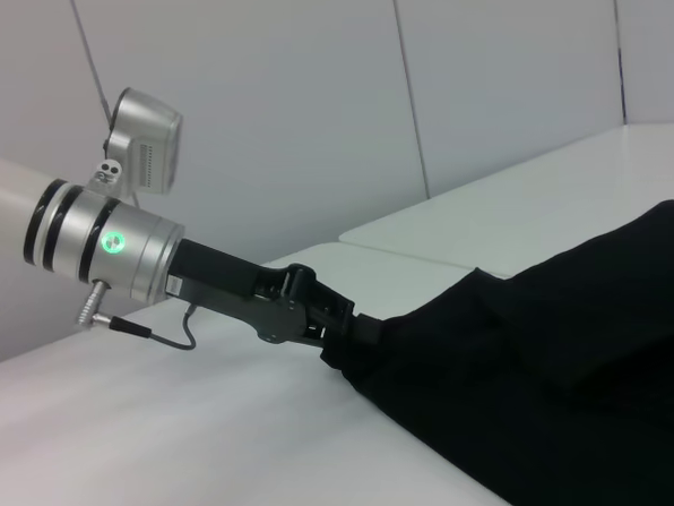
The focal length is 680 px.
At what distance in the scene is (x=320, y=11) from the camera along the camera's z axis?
87.3 centimetres

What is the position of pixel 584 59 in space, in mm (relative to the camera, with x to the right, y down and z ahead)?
(394, -309, 1096)

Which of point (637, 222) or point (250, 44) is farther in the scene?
point (250, 44)

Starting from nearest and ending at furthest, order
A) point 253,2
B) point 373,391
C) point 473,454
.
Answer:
point 473,454 → point 373,391 → point 253,2

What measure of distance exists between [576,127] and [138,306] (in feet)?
2.427

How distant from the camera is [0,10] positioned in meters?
0.716

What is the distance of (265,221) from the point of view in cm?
89.0

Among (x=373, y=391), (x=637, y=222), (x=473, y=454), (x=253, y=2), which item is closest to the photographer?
(x=473, y=454)

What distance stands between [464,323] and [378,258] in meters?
0.236

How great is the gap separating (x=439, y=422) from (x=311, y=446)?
8.1 centimetres

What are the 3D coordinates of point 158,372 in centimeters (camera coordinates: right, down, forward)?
(-15.3, 10.3, 59.6)

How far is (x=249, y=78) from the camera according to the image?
84.6 cm

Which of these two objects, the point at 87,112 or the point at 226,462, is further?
the point at 87,112

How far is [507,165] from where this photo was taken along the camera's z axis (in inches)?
41.78

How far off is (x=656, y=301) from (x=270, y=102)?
0.531 metres

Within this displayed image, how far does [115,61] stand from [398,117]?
1.243 feet

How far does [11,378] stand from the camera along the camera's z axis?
0.660 meters

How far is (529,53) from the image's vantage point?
3.420ft

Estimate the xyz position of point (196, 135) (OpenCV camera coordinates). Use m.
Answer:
(-0.169, -0.141, 0.828)

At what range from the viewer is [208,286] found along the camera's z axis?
1.432 feet

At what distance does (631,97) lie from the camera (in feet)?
3.723

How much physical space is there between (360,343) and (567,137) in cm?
75.3

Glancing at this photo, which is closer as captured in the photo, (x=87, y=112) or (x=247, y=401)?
(x=247, y=401)
